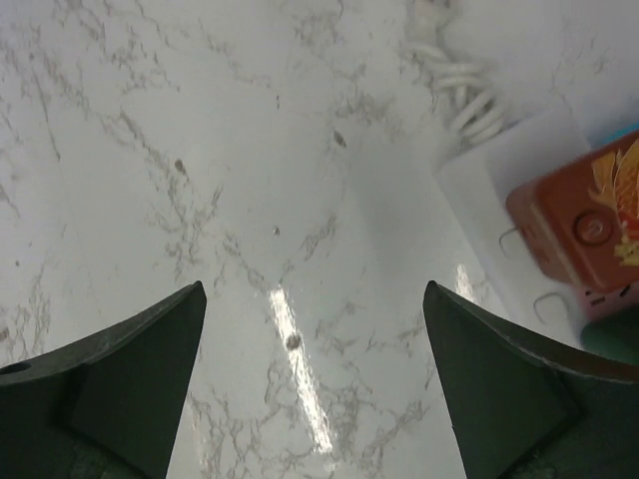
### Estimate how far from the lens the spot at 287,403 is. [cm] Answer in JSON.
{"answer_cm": 29.1}

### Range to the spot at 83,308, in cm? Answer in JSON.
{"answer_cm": 33.3}

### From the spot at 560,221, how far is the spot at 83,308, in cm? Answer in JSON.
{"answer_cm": 35.6}

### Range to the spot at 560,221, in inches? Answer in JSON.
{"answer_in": 6.7}

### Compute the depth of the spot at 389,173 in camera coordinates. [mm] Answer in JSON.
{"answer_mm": 271}

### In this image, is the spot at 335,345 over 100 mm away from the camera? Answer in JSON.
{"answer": true}

